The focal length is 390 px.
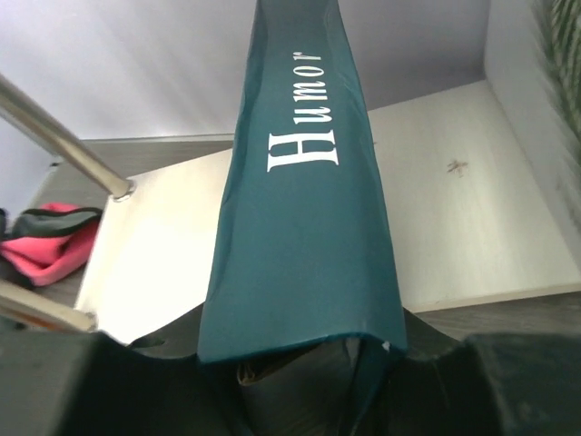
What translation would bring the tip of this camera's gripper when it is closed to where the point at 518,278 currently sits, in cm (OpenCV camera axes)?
(14.4, 2.0, 9.8)

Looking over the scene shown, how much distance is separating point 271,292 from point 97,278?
38.0 centimetres

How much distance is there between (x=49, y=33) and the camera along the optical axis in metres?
0.487

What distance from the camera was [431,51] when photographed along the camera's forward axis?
359 mm

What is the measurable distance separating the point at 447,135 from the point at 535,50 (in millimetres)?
98

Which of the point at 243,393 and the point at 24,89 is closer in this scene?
the point at 243,393

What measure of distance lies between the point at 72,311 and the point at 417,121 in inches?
13.79

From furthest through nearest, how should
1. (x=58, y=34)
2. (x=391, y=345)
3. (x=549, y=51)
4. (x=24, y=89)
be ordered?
1. (x=24, y=89)
2. (x=58, y=34)
3. (x=549, y=51)
4. (x=391, y=345)

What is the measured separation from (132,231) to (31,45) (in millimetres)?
301

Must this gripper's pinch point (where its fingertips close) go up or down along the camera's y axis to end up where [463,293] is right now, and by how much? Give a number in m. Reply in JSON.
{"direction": "down", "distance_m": 0.031}

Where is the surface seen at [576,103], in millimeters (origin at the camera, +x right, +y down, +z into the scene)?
(151, -61, 198)

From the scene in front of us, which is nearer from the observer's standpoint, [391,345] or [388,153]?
[391,345]

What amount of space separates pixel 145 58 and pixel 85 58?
89 mm

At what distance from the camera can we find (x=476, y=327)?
0.982 ft

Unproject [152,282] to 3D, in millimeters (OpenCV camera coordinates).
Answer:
(-127, 59, 369)

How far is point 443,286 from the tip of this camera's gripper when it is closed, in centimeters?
15.4

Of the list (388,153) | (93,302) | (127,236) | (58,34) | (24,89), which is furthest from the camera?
(24,89)

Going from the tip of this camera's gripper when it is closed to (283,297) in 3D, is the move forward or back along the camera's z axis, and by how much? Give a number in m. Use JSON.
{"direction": "back", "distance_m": 0.074}

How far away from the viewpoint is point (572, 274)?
0.236 m

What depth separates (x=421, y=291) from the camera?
268 mm

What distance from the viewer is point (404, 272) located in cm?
28.0

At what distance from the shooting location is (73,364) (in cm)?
3.3

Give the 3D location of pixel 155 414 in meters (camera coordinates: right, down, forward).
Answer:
(-0.016, 0.024, 0.048)

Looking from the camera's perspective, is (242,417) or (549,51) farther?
(549,51)

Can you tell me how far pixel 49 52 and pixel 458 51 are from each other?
1.627 ft

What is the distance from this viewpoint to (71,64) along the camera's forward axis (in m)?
0.529

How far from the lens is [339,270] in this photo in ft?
0.255
